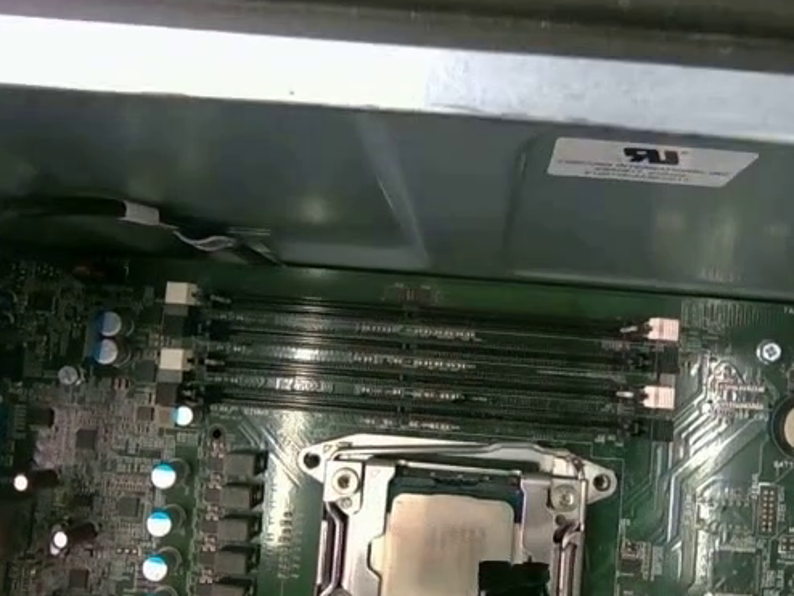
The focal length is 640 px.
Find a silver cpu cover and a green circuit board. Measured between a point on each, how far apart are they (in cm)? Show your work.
Silver cpu cover: at (417, 508), depth ≈ 19.8 cm
Green circuit board: at (727, 530), depth ≈ 20.6 cm
Offset across the image ≈ 10.0 cm
Depth offset = 20.6 - 19.8 = 0.8 cm
Distance = √(offset across the image² + depth offset²) = √(10.0² + 0.8²) = 10.0 cm
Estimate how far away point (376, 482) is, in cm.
20.0
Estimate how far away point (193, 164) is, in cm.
12.9
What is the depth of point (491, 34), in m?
0.061
